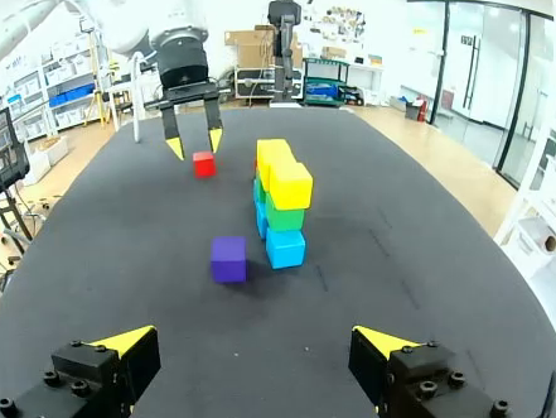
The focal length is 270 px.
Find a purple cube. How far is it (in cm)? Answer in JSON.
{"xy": [228, 249], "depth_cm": 23.4}
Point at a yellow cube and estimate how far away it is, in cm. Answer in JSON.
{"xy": [290, 179], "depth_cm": 21.3}
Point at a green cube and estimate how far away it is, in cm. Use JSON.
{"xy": [279, 220], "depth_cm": 24.0}
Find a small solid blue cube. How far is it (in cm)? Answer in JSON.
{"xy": [285, 245], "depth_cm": 24.1}
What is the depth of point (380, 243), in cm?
28.7
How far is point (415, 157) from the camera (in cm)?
240.6
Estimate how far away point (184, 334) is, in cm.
20.1
